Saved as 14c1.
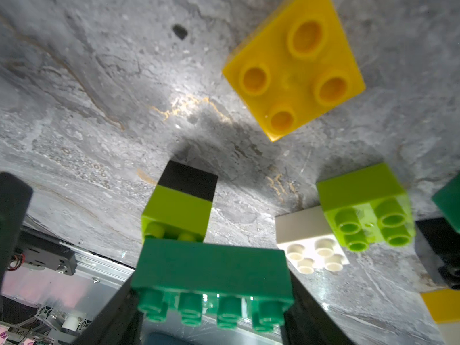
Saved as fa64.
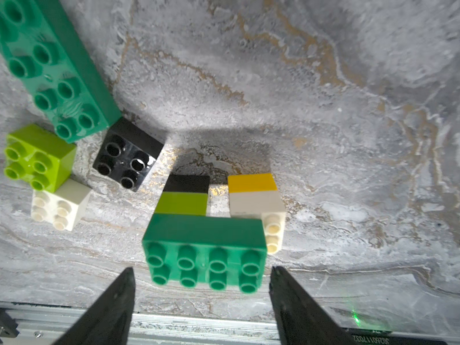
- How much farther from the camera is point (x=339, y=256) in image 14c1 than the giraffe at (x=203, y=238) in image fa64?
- 2.3 centimeters
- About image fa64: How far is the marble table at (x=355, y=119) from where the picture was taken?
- roughly 13.0 centimeters
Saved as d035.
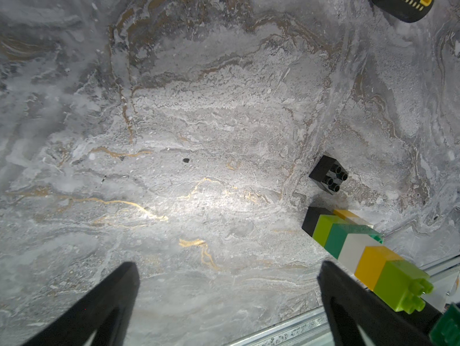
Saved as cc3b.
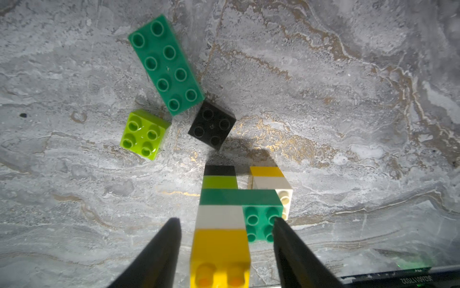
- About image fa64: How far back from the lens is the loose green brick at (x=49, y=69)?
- roughly 8.6 centimeters
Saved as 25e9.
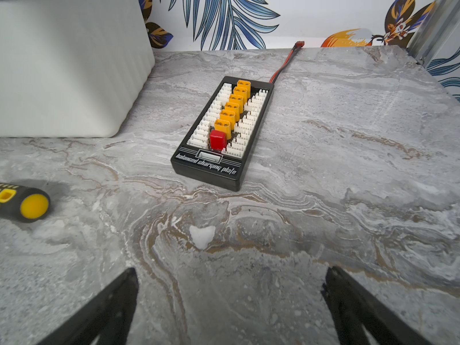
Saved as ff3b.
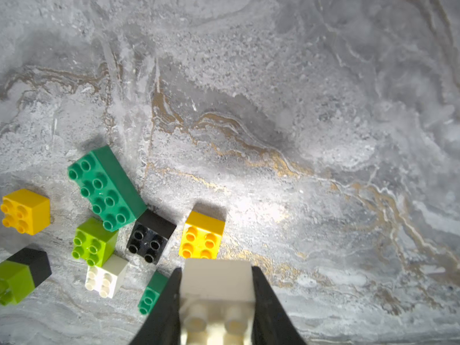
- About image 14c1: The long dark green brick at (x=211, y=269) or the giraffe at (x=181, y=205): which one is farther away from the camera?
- the giraffe
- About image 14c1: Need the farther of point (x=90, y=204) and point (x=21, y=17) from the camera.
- point (x=90, y=204)
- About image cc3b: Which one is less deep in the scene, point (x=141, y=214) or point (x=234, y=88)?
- point (x=234, y=88)
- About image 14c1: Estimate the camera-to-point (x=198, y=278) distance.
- roughly 7.1 centimeters
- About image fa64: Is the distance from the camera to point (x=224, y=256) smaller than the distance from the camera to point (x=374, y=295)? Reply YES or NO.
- YES
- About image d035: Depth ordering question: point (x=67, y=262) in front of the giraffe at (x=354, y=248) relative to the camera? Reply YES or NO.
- YES
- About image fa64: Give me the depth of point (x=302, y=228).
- roughly 17.8 centimeters
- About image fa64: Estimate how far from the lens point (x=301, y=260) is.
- roughly 20.0 centimeters
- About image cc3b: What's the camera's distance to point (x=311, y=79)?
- roughly 14.9 centimeters
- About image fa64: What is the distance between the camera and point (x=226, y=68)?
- roughly 11.0 centimeters
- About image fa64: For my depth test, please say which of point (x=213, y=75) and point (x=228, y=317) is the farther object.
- point (x=228, y=317)
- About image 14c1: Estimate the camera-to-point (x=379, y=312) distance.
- roughly 20.7 centimeters
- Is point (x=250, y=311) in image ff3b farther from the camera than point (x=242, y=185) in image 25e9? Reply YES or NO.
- NO
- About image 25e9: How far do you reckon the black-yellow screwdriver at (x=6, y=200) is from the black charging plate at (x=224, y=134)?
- roughly 17.6 centimeters
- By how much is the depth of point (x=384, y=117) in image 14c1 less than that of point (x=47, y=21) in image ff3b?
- 5.3 centimeters
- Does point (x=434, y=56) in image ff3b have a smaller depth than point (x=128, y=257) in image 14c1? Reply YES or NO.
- YES
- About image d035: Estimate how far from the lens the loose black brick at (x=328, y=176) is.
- roughly 22.9 centimeters
